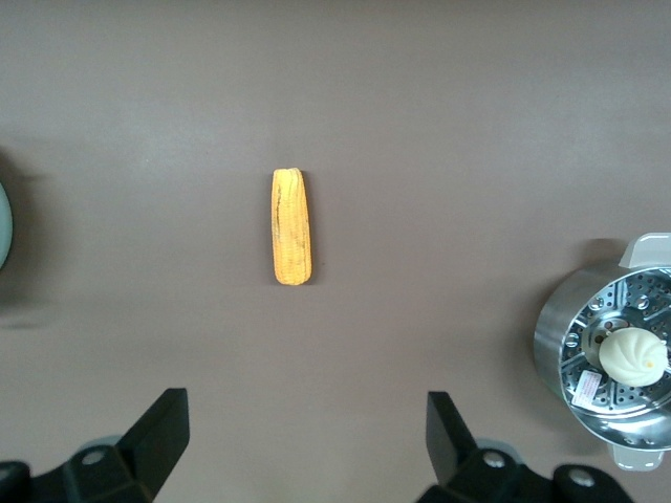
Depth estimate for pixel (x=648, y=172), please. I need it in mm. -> 536
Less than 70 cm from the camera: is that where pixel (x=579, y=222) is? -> Yes.
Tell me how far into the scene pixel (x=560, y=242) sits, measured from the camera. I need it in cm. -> 55.4
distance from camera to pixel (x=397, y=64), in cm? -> 53.1
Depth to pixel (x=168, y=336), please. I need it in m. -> 0.597
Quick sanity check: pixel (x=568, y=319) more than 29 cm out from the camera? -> Yes.
